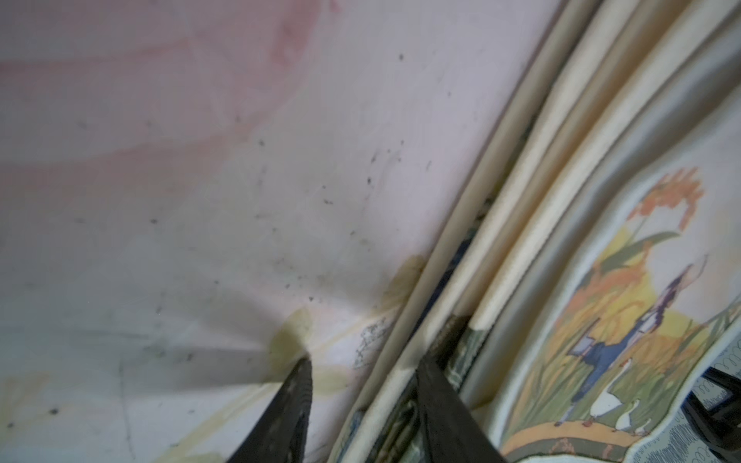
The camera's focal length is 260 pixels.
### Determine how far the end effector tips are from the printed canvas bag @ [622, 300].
13.3 cm

